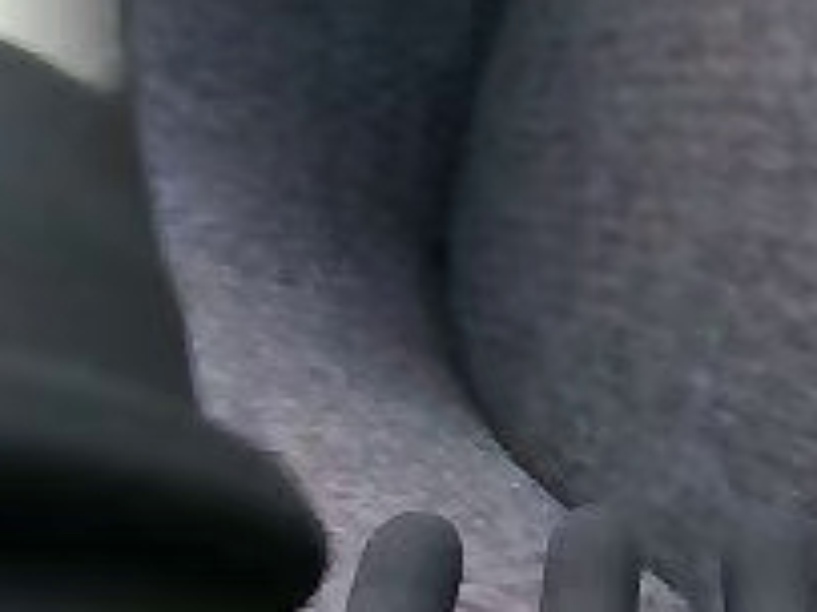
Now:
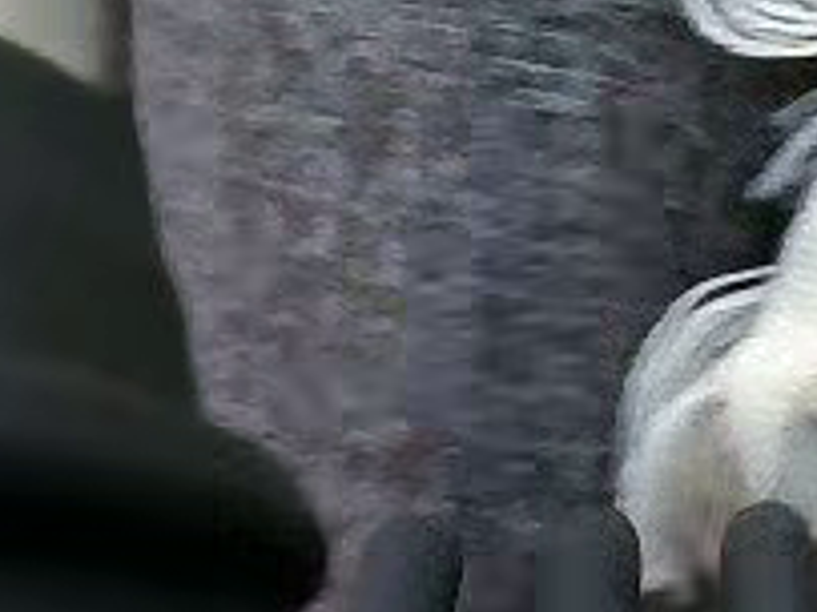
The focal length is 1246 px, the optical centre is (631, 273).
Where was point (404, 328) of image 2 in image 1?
out of view
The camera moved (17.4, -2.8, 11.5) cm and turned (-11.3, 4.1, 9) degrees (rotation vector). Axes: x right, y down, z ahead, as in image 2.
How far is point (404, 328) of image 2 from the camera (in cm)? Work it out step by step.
Same point in image 1: out of view, so can't triangulate
Depth ≈ 22.4 cm
